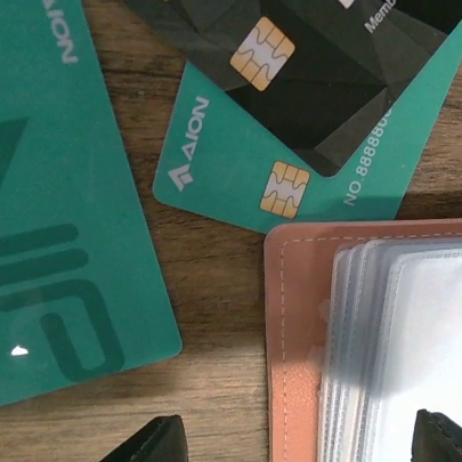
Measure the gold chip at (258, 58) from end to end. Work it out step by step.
True size ≈ 1.1 cm
Edge pixels: (245, 77), (280, 31)
Size in pixels = √((280 - 245)² + (77 - 31)²) = 58 px
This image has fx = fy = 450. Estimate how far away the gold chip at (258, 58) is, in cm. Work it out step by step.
Depth = focal length × true size / size in pixels = 450 × 1.1 / 58 = 8.5 cm
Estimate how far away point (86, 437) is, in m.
0.108
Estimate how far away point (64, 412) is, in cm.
10.4
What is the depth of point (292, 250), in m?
0.103
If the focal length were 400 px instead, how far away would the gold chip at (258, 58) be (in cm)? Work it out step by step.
Depth = focal length × true size / size in pixels = 400 × 1.1 / 58 = 7.6 cm
